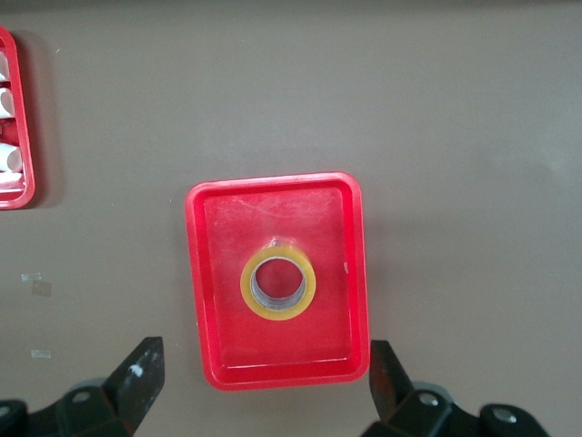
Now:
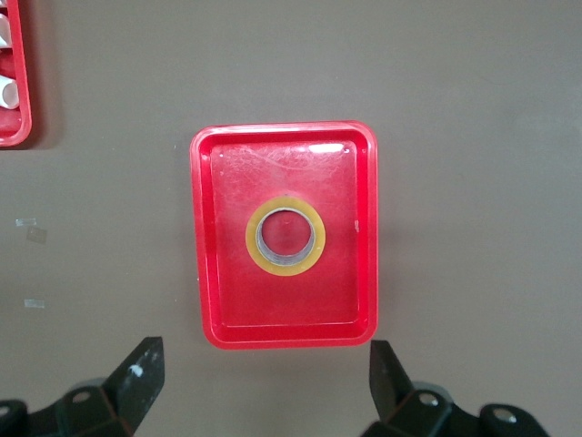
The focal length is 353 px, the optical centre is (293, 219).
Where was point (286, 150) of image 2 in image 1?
[276, 199]
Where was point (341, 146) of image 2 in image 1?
[328, 193]
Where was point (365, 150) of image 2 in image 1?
[350, 196]
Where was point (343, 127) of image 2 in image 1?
[328, 177]
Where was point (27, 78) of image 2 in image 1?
[30, 144]
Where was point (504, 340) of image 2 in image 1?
[493, 369]
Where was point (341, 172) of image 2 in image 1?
[329, 217]
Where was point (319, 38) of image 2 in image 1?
[302, 94]
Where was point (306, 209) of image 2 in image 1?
[297, 257]
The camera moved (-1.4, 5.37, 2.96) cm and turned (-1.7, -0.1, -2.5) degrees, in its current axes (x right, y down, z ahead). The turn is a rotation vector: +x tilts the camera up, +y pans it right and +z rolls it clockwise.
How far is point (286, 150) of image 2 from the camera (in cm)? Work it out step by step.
Same point in image 1: (276, 199)
Lens distortion: small
Corrected for the turn = (276, 199) rotated by (1.7, 0.1, 2.5) degrees = (278, 188)
Parallax in y = 188 - 150 = 38 px
Pixels from centre = 188 - 219 = -31 px
Depth = (focal length * move down - pixels from centre * move ahead) / parallax = (353 * 5.37 - (-31) * 2.96) / 38 = (1895.61 - (-91.76)) / 38 = 1987.37 / 38 = 52.3 cm
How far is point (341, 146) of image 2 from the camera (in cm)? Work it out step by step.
Same point in image 1: (328, 193)
Lens distortion: small
Corrected for the turn = (328, 193) rotated by (1.7, 0.1, 2.5) degrees = (330, 184)
Parallax in y = 184 - 146 = 38 px
Pixels from centre = 184 - 219 = -35 px
Depth = (focal length * move down - pixels from centre * move ahead) / parallax = (353 * 5.37 - (-35) * 2.96) / 38 = (1895.61 - (-103.6)) / 38 = 1999.21 / 38 = 52.6 cm
